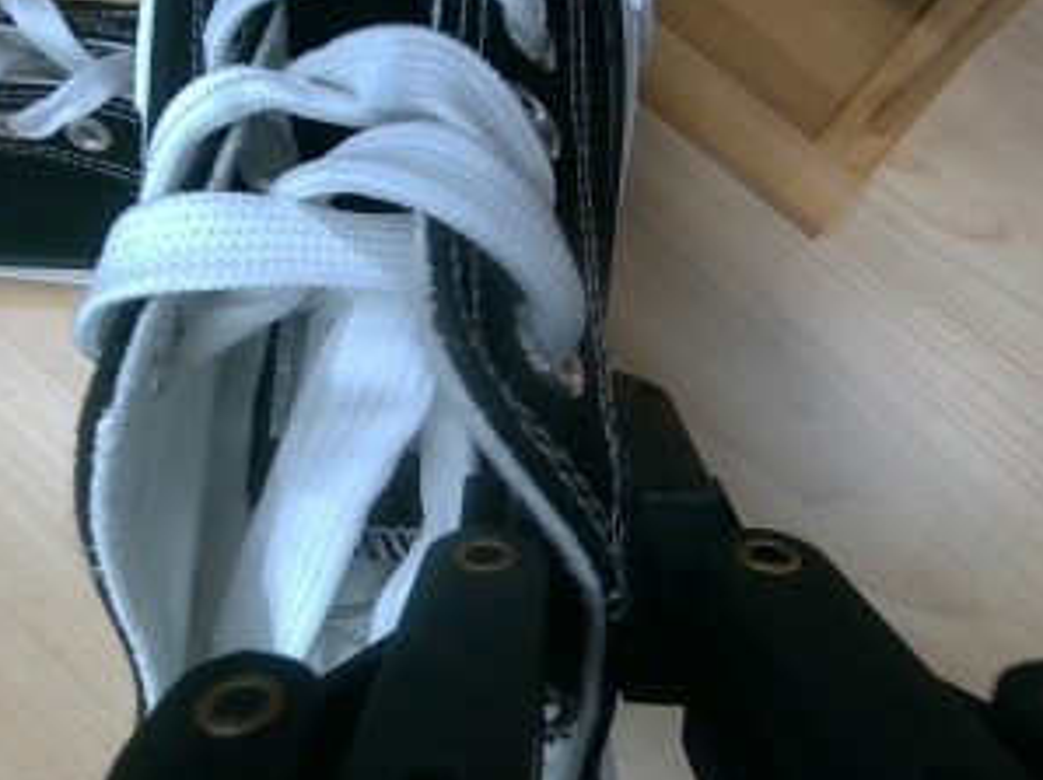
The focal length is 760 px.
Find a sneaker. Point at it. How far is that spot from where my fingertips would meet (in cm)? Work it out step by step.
Where the fingertips would meet: pixel (566, 445), depth: about 11.2 cm
Sneaker: pixel (442, 82), depth: about 8.6 cm
Ahead = object depth - fingertip depth = 8.6 - 11.2 = -2.6 cm
Right of the fingertips: about -1.6 cm
Down from the fingertips: about -4.3 cm
Straight-line distance = sqrt(ahead^2 + right^2 + down^2) = sqrt((-2.6)^2 + (-1.6)^2 + (-4.3)^2) = 5.3 cm
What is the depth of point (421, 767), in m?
0.050
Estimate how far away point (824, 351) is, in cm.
23.8
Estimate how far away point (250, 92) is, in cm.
8.5
